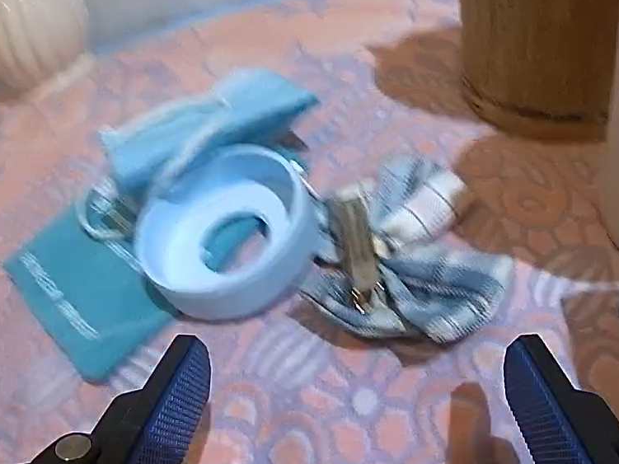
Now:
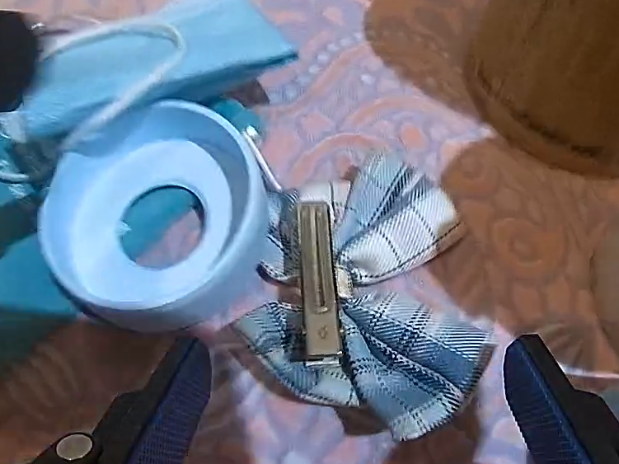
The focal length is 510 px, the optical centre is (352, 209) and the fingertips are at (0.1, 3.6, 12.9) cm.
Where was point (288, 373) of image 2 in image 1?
[343, 315]
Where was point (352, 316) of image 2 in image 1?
[389, 266]
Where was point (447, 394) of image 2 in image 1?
[474, 301]
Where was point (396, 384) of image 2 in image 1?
[433, 308]
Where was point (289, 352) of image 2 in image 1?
[344, 303]
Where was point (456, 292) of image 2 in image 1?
[479, 244]
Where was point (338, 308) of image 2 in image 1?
[377, 263]
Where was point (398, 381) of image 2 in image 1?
[434, 307]
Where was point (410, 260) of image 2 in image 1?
[434, 225]
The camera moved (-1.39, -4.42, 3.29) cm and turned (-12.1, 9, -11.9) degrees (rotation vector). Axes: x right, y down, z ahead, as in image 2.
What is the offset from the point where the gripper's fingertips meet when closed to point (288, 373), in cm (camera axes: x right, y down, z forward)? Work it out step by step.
Same point in image 1: (343, 315)
Lens distortion: small
With the camera's turn undone = (343, 315) rotated by (12.1, -9, 11.9) degrees = (253, 195)
Parallax in y = 195 - 373 = -178 px
Pixels from centre = 195 - 209 = -14 px
Depth = (focal length · move down - pixels from centre · move ahead) / parallax = (510 · (-4.42) - (-14) · 3.29) / (-178) = (-2254.2 - (-46.06)) / (-178) = -2208.14 / (-178) = 12.4 cm
Right of the camera ≈ -1.6 cm
Down from the camera ≈ 4.2 cm
Offset = (right, down, depth) - fingertips = (-1.6, 4.2, 12.4) - (0.1, 3.6, 12.9) = (-1.7, 0.6, -0.5) cm
Would the fingertips close on that exact spot? yes
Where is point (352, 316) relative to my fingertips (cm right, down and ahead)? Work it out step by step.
Same point in image 1: (389, 266)
Lens distortion: small
With the camera's turn undone = (389, 266) rotated by (12.1, -9, 11.9) degrees = (308, 157)
Parallax in y = 157 - 316 = -159 px
Pixels from centre = 157 - 209 = -52 px
Depth = (focal length · move down - pixels from centre · move ahead) / parallax = (510 · (-4.42) - (-52) · 3.29) / (-159) = (-2254.2 - (-171.08)) / (-159) = -2083.12 / (-159) = 13.1 cm
Right of the camera = (x - centre x) · depth / focal length = (352 - 352) · 13.1 / 510 = 0.0 cm
Down from the camera = (y - centre y) · depth / focal length = (316 - 209) · 13.1 / 510 = 2.7 cm
Offset = (right, down, depth) - fingertips = (0.0, 2.7, 13.1) - (0.1, 3.6, 12.9) = (-0.1, -0.9, 0.2) cm
Would the fingertips close on that exact spot? yes
